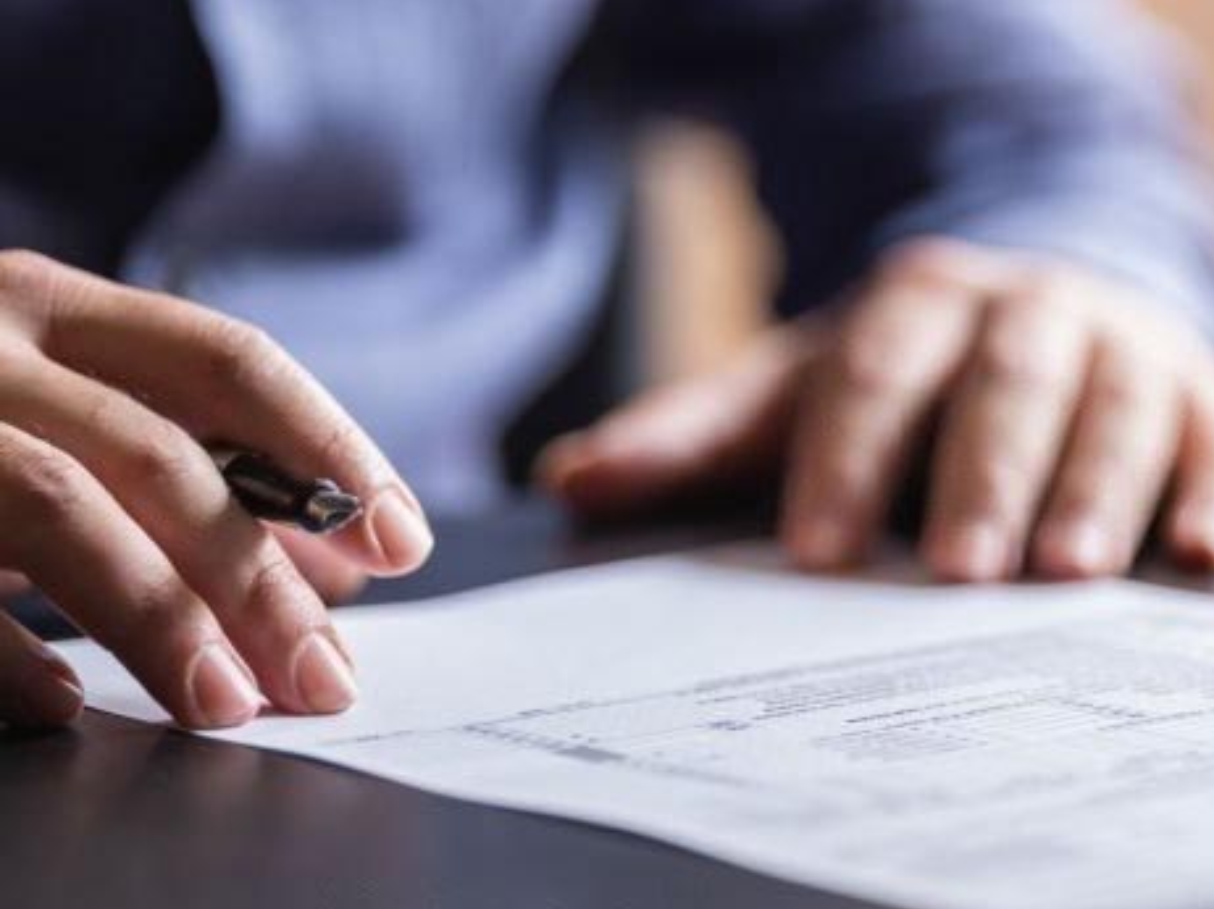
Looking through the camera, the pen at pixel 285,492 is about 26.7 inches away.
